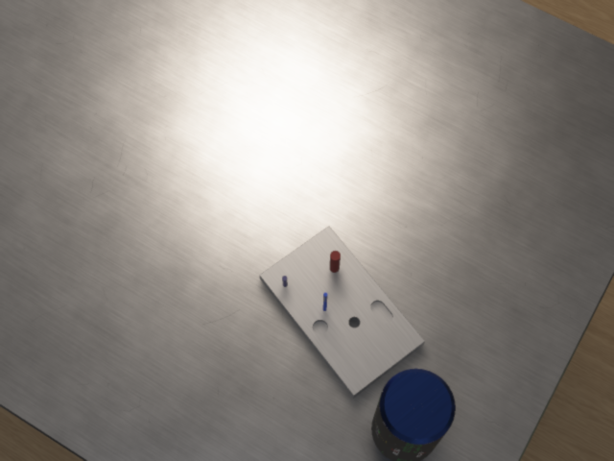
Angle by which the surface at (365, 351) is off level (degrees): 0°
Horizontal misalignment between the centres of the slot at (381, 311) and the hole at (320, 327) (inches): 2.5 inches
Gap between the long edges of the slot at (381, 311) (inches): 0.6 inches
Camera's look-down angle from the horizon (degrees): 68°
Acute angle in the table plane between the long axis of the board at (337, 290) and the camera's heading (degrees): 37°
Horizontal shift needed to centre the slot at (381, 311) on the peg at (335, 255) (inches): 2.6 inches
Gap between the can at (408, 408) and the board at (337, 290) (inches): 0.9 inches
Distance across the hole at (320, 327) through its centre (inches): 0.6 inches
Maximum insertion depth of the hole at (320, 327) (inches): 0.2 inches
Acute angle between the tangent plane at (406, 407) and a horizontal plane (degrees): 0°
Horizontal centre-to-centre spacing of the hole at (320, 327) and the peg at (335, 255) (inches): 2.6 inches
